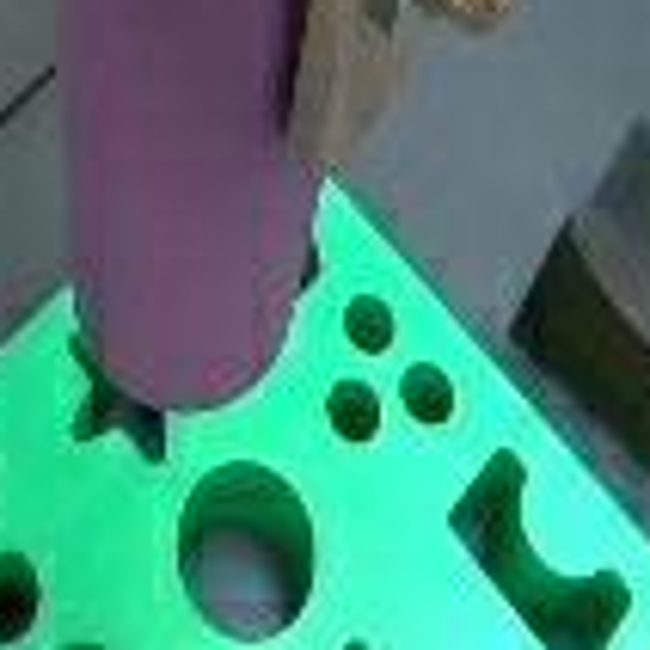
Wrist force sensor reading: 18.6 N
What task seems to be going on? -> The robot seems to be fitting a piece into a board with shaped holes.
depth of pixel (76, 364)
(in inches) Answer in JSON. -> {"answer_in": 15.4}
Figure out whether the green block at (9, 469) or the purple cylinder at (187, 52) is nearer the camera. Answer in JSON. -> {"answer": "purple cylinder"}
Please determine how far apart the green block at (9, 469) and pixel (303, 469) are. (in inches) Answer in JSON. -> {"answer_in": 4.6}
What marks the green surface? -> Cut-out holes of various shapes
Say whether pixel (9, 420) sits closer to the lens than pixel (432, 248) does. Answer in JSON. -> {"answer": true}
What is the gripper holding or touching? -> A purple rounded object
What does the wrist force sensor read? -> The wrist force sensor reads 18.6 N.
